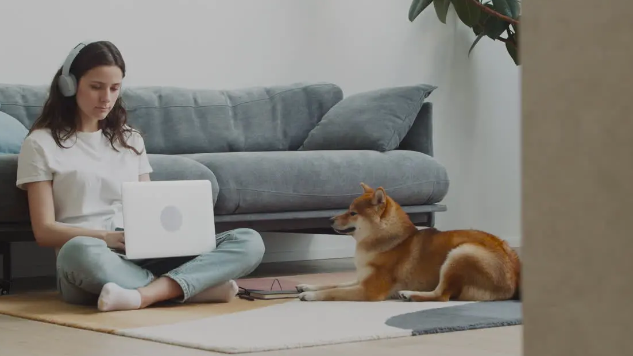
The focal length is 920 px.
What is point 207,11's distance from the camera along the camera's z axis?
14.6ft

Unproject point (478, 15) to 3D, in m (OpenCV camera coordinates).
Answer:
(0.85, -0.85, 4.88)

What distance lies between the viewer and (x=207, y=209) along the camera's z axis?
2.73 metres

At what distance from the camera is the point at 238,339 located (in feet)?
6.53

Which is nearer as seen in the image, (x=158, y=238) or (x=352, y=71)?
(x=158, y=238)

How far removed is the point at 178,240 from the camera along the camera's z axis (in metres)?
2.65

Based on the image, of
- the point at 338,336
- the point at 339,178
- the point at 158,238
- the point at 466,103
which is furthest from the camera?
the point at 466,103

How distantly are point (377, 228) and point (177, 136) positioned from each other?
1.45m

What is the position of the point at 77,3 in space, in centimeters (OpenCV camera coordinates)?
(-105, -77, 405)

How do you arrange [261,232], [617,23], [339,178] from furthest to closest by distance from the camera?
[261,232] → [339,178] → [617,23]

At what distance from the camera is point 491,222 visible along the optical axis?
537 cm

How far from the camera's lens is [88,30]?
4079 millimetres

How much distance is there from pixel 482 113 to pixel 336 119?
1457 millimetres

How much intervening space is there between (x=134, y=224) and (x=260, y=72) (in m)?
2.17

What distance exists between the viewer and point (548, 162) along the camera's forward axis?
24.0 inches

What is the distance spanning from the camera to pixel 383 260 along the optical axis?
2748 mm

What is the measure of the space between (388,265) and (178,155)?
3.41 feet

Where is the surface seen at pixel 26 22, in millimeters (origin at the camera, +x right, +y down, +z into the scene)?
(-1239, -666, 3914)

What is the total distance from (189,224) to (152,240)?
14 centimetres

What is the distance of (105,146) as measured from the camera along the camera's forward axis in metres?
2.90

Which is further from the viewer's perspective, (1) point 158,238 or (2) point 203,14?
(2) point 203,14

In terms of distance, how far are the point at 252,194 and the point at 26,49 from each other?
1275mm

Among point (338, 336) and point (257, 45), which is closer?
point (338, 336)
